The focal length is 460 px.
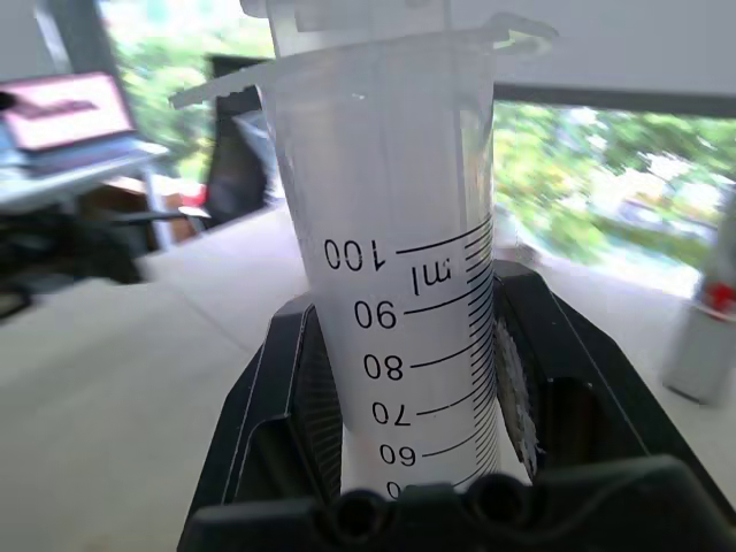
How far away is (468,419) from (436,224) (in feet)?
0.13

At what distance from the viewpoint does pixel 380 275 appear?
0.07 meters

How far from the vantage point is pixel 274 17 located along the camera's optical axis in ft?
0.22

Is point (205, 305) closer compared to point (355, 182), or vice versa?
point (355, 182)

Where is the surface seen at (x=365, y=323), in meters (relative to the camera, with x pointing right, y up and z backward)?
(0.001, -0.008, -0.075)

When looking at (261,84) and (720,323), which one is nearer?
(261,84)

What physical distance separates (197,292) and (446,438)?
513 millimetres

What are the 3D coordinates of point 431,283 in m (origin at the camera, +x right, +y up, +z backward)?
(0.011, -0.001, -0.072)

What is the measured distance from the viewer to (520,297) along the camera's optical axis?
0.08m

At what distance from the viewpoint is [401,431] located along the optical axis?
3.31 inches

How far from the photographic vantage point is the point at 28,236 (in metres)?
0.22

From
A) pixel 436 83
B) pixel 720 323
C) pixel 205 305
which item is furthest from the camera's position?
pixel 205 305

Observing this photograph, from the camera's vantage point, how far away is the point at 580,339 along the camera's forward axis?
0.220ft

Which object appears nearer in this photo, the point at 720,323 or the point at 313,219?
the point at 313,219

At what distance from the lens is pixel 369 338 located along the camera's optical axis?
3.01 inches

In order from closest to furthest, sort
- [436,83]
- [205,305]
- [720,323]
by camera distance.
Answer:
1. [436,83]
2. [720,323]
3. [205,305]

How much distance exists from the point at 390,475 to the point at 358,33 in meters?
0.08

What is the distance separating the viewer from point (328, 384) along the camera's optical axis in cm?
8.3

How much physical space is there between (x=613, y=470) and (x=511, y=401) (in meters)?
0.02

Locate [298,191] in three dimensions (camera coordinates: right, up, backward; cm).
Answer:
(-1.0, 1.4, -7.3)

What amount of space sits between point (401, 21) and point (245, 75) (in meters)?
0.02

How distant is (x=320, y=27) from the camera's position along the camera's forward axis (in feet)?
0.21

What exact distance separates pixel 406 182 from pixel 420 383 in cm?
3.5
